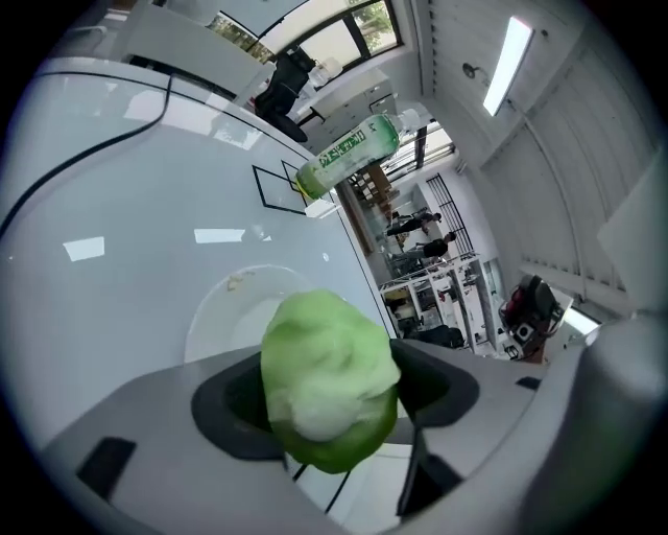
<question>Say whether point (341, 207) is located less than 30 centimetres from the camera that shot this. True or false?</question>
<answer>false</answer>
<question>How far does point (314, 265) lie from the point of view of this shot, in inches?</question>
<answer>8.6</answer>
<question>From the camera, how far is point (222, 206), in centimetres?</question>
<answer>12.6</answer>
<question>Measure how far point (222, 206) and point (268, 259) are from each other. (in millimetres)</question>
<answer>69</answer>
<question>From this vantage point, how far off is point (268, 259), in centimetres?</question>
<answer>15.4</answer>
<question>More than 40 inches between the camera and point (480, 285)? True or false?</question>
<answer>true</answer>
